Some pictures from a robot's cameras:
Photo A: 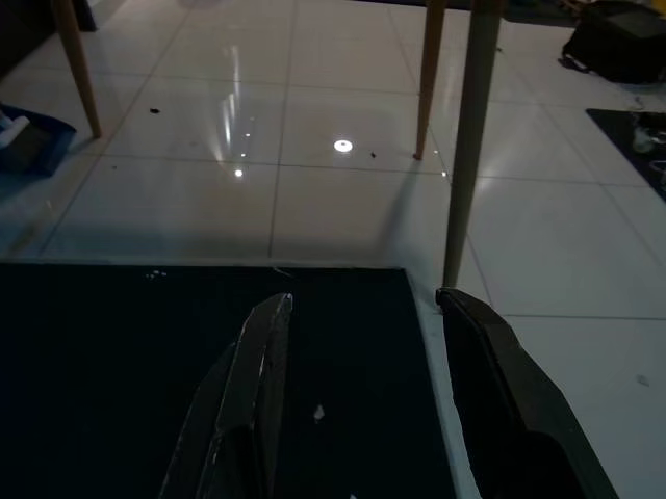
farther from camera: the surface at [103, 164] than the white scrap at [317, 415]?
Yes

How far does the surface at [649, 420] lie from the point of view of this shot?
Roughly 0.90m

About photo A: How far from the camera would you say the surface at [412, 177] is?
Roughly 1.40m

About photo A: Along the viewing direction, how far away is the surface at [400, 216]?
Roughly 1.26m

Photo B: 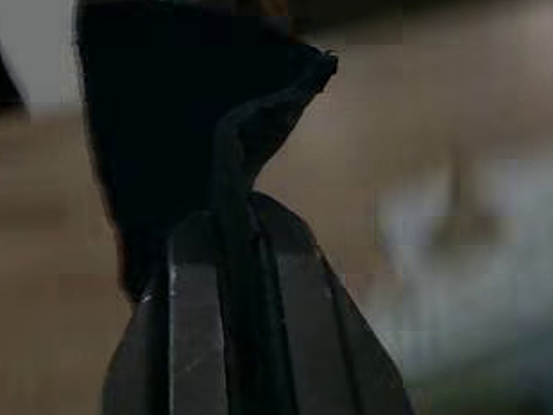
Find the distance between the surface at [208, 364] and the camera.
Roughly 0.07m

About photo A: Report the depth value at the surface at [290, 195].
Roughly 1.28m

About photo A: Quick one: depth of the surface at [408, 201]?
Roughly 1.31m

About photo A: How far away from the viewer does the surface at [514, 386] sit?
Roughly 0.07m

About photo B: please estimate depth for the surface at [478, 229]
Roughly 0.33m

